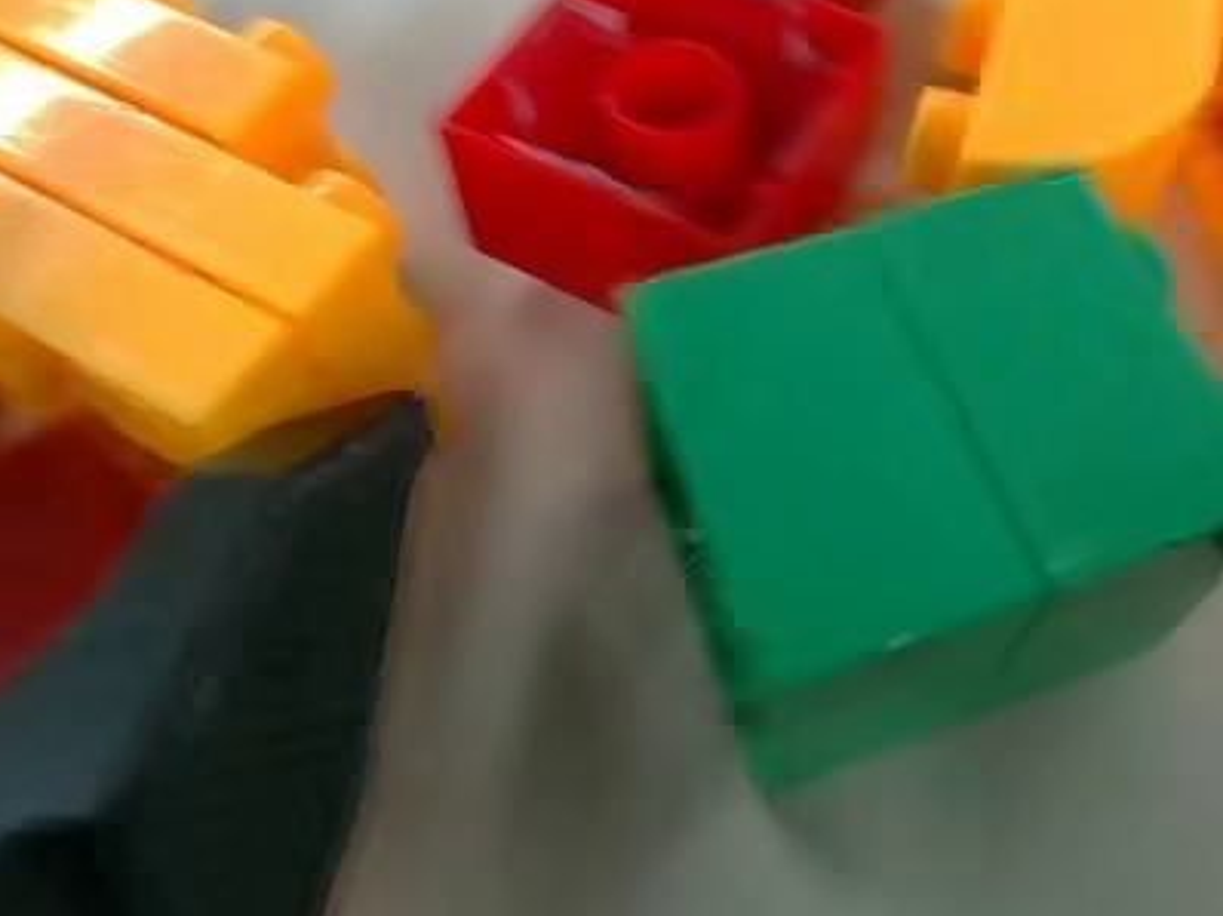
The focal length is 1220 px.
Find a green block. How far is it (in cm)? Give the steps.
Location: (944, 468)
Endpoints: (686, 544), (1210, 369)
Size in the image = sqrt((1210 - 686)^2 + (544 - 369)^2) = 552 px
Physical size: about 3.9 cm
Distance from the camera = focal length * physical size / size in the image = 1220 * 3.9 / 552 = 8.6 cm
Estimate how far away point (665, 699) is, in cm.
10.0
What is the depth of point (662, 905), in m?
0.09
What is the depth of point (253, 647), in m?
0.07
